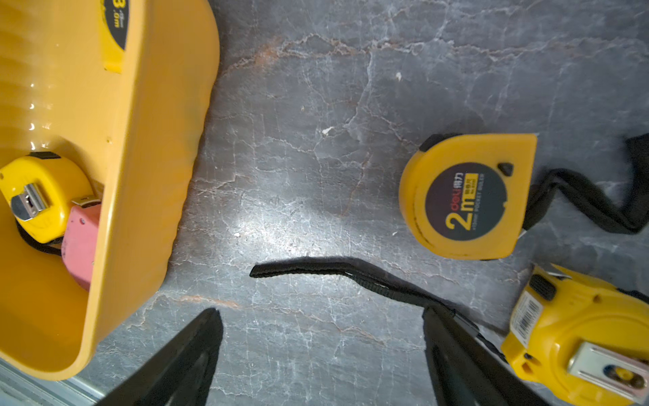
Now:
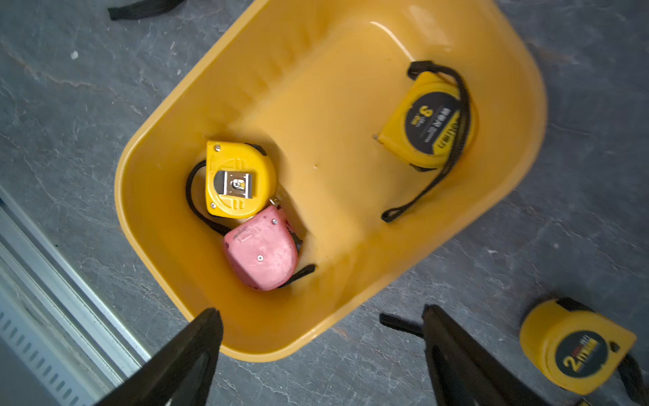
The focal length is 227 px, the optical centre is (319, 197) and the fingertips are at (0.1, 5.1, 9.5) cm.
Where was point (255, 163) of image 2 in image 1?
[35, 172]
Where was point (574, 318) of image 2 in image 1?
[431, 157]
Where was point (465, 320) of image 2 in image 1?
[342, 229]
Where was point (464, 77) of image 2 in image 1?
out of view
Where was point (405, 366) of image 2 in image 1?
[309, 312]
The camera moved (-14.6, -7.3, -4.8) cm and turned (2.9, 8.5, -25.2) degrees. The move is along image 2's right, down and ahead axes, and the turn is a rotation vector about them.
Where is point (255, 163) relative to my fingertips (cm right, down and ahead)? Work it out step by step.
In image 1: (35, 172)
Lens distortion: small
With the camera's turn undone = (35, 172) rotated by (-2.9, -8.5, 25.2) degrees = (-16, 28)
Parallax in x = -16 − 255 = -271 px
Pixels from centre = -16 − 319 = -335 px
Depth = (focal length × move right − pixels from centre × move ahead) ÷ parallax = (227 × (-14.6) − (-335) × (-4.8)) ÷ (-271) = (-3314.2 − 1608) ÷ (-271) = -4922.2 ÷ (-271) = 18.2 cm
Right of the camera ≈ -5.1 cm
Down from the camera ≈ -2.5 cm
From the fingertips = (right, down, depth) − fingertips = (-5.1, -2.5, 18.2) − (0.1, 5.1, 9.5) = (-5.2, -7.6, 8.7) cm
Would closing now pinch that exact spot? no
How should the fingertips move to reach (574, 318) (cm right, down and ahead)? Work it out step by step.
In image 1: (431, 157)
Lens distortion: small
With the camera's turn undone = (431, 157) rotated by (-2.9, -8.5, 25.2) degrees = (396, 212)
Parallax in x = 396 − 574 = -178 px
Pixels from centre = 396 − 319 = 77 px
Depth = (focal length × move right − pixels from centre × move ahead) ÷ parallax = (227 × (-14.6) − 77 × (-4.8)) ÷ (-178) = (-3314.2 − (-369.6)) ÷ (-178) = -2944.6 ÷ (-178) = 16.5 cm
Right of the camera ≈ 18.5 cm
Down from the camera ≈ 8.2 cm
From the fingertips = (right, down, depth) − fingertips = (18.5, 8.2, 16.5) − (0.1, 5.1, 9.5) = (18.4, 3.1, 7.0) cm
Would closing now pinch that exact spot? no
